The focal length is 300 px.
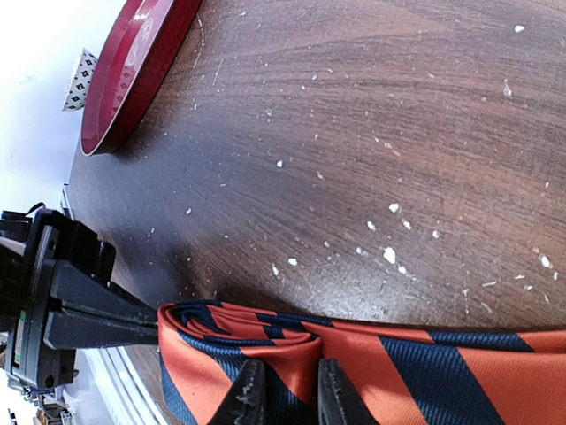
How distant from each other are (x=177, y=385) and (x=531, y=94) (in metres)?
0.16

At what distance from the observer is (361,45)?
108 millimetres

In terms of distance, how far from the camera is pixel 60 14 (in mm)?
389

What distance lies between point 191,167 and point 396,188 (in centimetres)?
12.5

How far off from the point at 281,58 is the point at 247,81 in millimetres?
25

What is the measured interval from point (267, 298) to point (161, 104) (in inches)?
7.26

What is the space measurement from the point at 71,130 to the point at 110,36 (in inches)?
10.06

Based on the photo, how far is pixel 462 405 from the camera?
64 millimetres

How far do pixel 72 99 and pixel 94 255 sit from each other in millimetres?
359

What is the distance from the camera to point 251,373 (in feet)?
0.26

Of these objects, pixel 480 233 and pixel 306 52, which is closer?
pixel 480 233

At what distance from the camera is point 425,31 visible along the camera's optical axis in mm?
90

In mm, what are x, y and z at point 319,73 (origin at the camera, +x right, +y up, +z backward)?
(14, 59, -120)

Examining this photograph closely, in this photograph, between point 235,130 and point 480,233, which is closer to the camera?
point 480,233

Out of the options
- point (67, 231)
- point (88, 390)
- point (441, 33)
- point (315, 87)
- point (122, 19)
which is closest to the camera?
point (441, 33)

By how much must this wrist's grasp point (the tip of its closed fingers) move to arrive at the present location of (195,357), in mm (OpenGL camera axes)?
(-35, 0, -7)

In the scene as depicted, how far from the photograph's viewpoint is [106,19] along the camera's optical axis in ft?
1.49

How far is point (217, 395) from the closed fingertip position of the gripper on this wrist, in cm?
3.0

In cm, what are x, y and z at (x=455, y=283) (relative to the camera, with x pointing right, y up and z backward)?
(5.0, -2.2, -7.8)

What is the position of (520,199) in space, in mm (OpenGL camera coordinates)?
(66, 3, -68)

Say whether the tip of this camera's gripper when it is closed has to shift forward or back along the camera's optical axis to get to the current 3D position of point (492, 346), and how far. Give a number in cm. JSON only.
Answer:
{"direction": "back", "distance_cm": 2.8}

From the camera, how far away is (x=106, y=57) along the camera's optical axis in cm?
37.3

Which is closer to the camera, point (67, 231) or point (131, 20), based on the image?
point (67, 231)

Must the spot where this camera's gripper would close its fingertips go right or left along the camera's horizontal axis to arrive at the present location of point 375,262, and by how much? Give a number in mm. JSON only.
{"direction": "right", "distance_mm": 28}

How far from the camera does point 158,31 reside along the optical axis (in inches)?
7.50

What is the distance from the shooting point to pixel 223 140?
157 mm

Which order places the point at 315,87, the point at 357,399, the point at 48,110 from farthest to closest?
the point at 48,110 → the point at 315,87 → the point at 357,399
